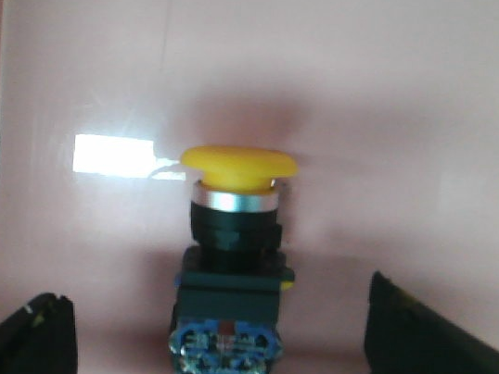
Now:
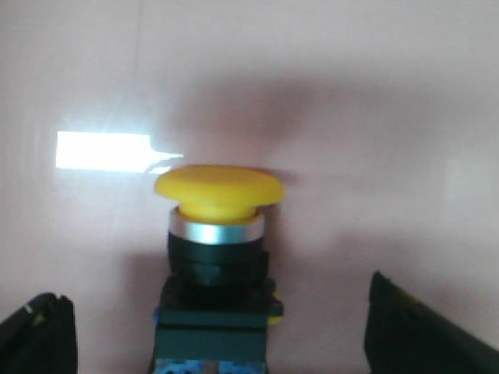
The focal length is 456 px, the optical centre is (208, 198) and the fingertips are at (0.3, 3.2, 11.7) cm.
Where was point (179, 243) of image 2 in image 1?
[202, 211]
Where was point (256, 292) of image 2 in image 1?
[269, 262]
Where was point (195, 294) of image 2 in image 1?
[214, 262]
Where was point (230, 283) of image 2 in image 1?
[247, 249]
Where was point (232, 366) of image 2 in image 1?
[247, 326]
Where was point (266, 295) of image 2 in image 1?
[278, 265]
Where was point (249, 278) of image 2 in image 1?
[264, 246]
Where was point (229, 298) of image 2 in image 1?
[246, 264]
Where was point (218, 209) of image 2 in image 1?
[238, 179]
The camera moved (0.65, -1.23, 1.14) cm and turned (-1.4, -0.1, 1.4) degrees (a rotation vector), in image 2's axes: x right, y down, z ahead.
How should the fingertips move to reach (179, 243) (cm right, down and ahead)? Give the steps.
Match in image 1: (202, 211)
Lens distortion: small
Without the rotation = (202, 211) rotated by (1.4, 0.1, -1.4) degrees = (203, 200)
Shift in y = 200 - 243 = -43 px
Pixels from centre = 200 - 198 = 2 px
Depth = (focal length * move down - pixels from centre * move ahead) / shift = (456 * (-1.23) - 2 * 1.14) / (-43) = (-560.88 - 2.28) / (-43) = -563.16 / (-43) = 13.1 cm
Right of the camera = (x - centre x) * depth / focal length = (179 - 208) * 13.1 / 456 = -0.8 cm
Down from the camera = (y - centre y) * depth / focal length = (243 - 198) * 13.1 / 456 = 1.3 cm
From the fingertips = (right, down, depth) - fingertips = (-0.8, 1.3, 13.1) - (0.3, 3.2, 11.7) = (-1.1, -1.9, 1.4) cm
Would the fingertips close on that exact spot? no
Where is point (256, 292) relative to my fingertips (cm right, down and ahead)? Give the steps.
Match in image 1: (269, 262)
Lens distortion: small
Without the rotation = (269, 262) rotated by (1.4, 0.1, -1.4) degrees = (271, 249)
Shift in y = 249 - 292 = -43 px
Pixels from centre = 249 - 198 = 51 px
Depth = (focal length * move down - pixels from centre * move ahead) / shift = (456 * (-1.23) - 51 * 1.14) / (-43) = (-560.88 - 58.14) / (-43) = -619.02 / (-43) = 14.4 cm
Right of the camera = (x - centre x) * depth / focal length = (256 - 208) * 14.4 / 456 = 1.5 cm
Down from the camera = (y - centre y) * depth / focal length = (292 - 198) * 14.4 / 456 = 3.0 cm
From the fingertips = (right, down, depth) - fingertips = (1.5, 3.0, 14.4) - (0.3, 3.2, 11.7) = (1.2, -0.2, 2.7) cm
Would the fingertips close on that exact spot? no
